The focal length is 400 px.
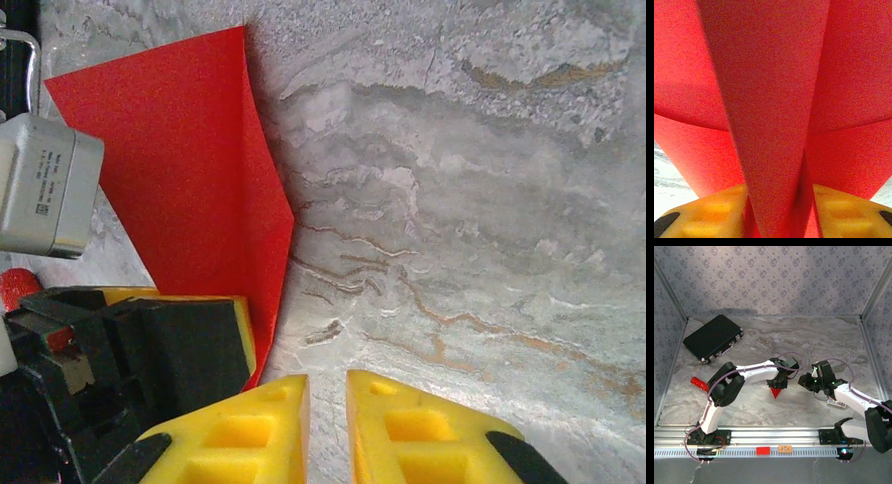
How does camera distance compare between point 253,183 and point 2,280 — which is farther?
point 2,280

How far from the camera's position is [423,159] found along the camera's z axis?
129 millimetres

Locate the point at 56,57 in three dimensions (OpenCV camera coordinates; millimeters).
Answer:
(-245, -169, 358)

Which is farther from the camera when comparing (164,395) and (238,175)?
(238,175)

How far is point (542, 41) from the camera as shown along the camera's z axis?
102 millimetres

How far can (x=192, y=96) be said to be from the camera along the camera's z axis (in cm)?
17.6

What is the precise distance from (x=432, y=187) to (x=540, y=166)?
0.107 feet

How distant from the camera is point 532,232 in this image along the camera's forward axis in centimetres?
11.0

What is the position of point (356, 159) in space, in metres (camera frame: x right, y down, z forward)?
(0.012, -0.031, 0.147)

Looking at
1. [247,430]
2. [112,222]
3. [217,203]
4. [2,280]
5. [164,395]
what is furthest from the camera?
[2,280]

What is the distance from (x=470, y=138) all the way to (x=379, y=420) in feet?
0.29

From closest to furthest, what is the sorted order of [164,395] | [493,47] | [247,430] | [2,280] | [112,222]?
1. [247,430]
2. [493,47]
3. [164,395]
4. [112,222]
5. [2,280]

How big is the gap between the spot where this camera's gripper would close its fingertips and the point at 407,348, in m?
0.06

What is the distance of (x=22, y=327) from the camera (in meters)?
0.13

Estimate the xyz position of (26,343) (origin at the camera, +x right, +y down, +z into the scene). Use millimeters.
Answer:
(-92, 31, 120)

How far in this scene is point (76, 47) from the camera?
0.32m

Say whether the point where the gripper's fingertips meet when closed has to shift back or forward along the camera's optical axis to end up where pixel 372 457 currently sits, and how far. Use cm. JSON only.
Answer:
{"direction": "back", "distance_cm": 3.6}

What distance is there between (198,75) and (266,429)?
0.16 metres

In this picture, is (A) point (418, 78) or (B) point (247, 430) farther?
(A) point (418, 78)

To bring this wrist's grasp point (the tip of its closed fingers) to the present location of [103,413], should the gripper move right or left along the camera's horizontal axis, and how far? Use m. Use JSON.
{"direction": "left", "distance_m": 0.068}

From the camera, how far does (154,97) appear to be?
0.565 feet

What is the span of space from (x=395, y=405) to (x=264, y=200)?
0.12 m

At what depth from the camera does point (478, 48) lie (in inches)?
4.46

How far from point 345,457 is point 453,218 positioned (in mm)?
114

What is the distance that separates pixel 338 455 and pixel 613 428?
108 millimetres

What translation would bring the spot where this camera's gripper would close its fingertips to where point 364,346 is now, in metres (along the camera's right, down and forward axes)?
(0.014, 0.006, 0.062)

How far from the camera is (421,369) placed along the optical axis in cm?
13.8
